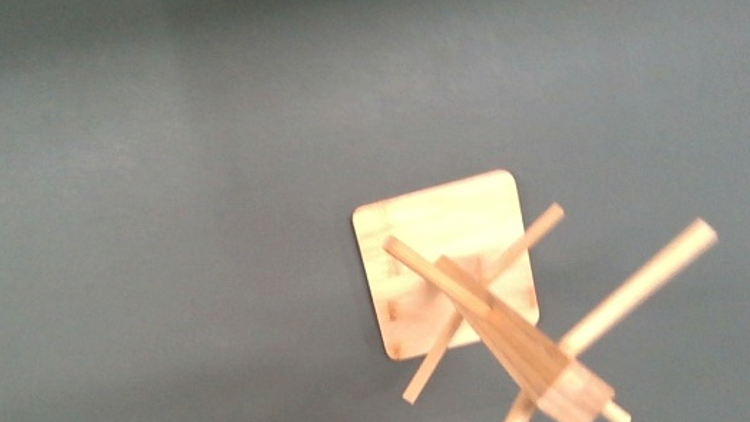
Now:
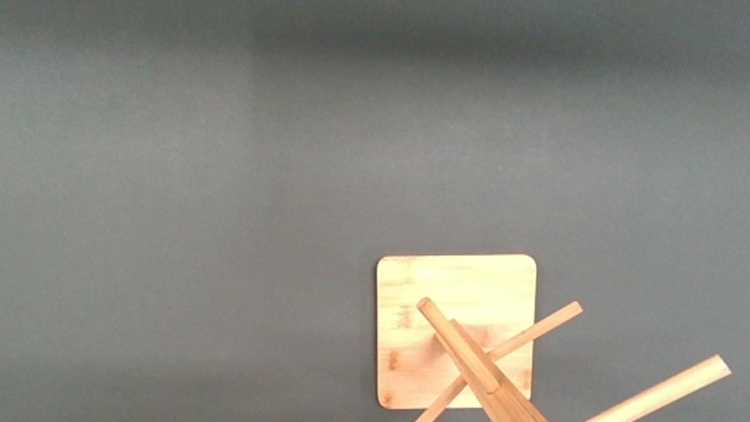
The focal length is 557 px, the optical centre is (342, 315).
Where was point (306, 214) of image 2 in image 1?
[268, 184]
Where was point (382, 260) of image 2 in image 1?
[356, 212]
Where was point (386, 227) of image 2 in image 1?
[352, 177]
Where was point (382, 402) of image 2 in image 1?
[391, 355]
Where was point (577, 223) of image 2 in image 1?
[547, 124]
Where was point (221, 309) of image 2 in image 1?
[209, 300]
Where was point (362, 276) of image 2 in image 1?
[341, 233]
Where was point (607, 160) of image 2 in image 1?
[564, 50]
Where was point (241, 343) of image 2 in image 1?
[237, 330]
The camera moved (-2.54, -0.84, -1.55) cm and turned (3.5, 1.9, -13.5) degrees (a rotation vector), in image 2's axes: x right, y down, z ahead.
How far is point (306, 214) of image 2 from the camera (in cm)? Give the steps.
Match in image 1: (268, 184)
Lens distortion: small
With the camera's turn undone = (268, 184) rotated by (-3.5, -1.9, 13.5) degrees = (279, 203)
Parallax in x = 279 - 306 = -27 px
Pixels from centre = 279 - 342 = -63 px
Depth = (focal length × move right - pixels from centre × move ahead) / parallax = (557 × (-2.54) - (-63) × (-1.55)) / (-27) = (-1414.78 - 97.65) / (-27) = -1512.43 / (-27) = 56.0 cm
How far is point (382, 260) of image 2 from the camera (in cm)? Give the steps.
Match in image 1: (356, 212)
Lens distortion: small
With the camera's turn undone = (356, 212) rotated by (-3.5, -1.9, 13.5) degrees = (357, 250)
Parallax in x = 357 - 382 = -25 px
Pixels from centre = 357 - 342 = 15 px
Depth = (focal length × move right - pixels from centre × move ahead) / parallax = (557 × (-2.54) - 15 × (-1.55)) / (-25) = (-1414.78 - (-23.25)) / (-25) = -1391.53 / (-25) = 55.7 cm
